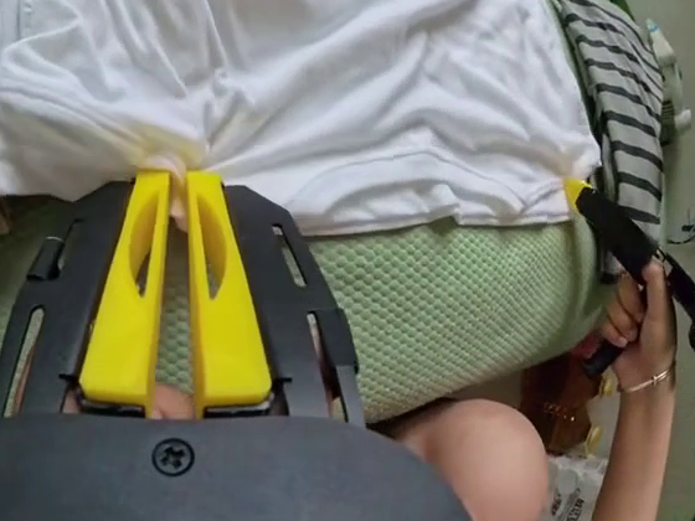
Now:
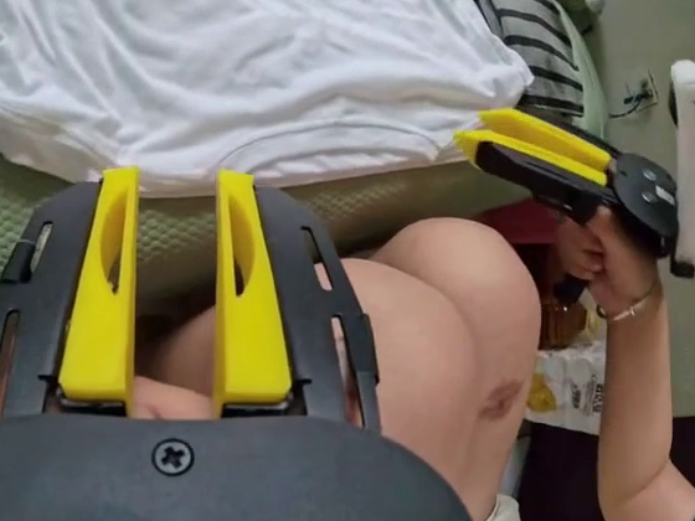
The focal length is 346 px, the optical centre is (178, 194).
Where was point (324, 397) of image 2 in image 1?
on the gripper
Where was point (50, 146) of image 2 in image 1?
hidden
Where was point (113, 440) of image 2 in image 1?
on the gripper
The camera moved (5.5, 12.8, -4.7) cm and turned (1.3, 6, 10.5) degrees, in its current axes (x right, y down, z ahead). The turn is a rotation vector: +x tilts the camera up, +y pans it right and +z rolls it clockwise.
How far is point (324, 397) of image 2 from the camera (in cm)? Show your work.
Same point in image 1: it moves with the camera, so can't triangulate
Depth: about 6.0 cm
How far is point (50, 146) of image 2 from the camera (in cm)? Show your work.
Same point in image 1: hidden, so can't triangulate
Depth: about 21.5 cm
